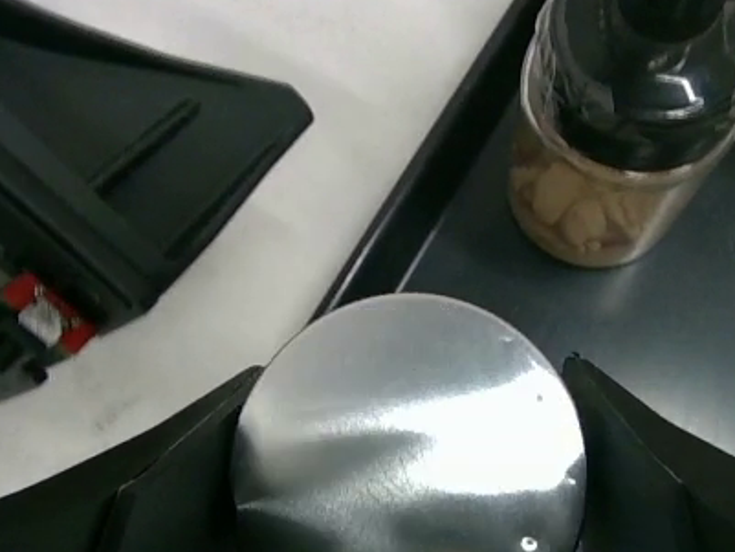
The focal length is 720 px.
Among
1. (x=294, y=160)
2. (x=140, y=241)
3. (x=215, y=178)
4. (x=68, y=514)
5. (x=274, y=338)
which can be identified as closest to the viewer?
(x=68, y=514)

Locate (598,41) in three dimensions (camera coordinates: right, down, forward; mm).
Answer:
(55, -56, 168)

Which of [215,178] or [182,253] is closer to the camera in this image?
[182,253]

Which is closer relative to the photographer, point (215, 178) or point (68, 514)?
point (68, 514)

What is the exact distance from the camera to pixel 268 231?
0.291 metres

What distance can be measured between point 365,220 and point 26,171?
0.161 metres

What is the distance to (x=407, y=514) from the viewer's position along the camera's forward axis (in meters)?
0.104

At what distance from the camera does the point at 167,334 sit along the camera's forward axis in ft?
0.935

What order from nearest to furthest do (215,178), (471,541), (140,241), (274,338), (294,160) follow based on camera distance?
1. (471,541)
2. (140,241)
3. (215,178)
4. (274,338)
5. (294,160)

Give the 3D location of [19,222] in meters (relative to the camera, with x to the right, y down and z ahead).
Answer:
(-0.064, -0.010, 0.140)

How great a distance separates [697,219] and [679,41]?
0.405 ft

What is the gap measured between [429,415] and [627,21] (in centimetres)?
10.7

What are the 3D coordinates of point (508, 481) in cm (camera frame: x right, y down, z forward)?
(2.1, 3.0, 10.3)

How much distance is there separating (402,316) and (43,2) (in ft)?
0.989

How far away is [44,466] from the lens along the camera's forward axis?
0.278m

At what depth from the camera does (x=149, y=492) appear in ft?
0.293

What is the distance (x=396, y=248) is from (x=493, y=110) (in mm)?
69

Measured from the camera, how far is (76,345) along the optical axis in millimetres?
164

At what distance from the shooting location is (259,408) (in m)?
0.114

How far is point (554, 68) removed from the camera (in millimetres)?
177

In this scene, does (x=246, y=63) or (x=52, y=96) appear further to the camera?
(x=246, y=63)

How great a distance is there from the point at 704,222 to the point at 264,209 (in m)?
0.172

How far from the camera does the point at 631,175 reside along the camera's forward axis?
18.9 centimetres
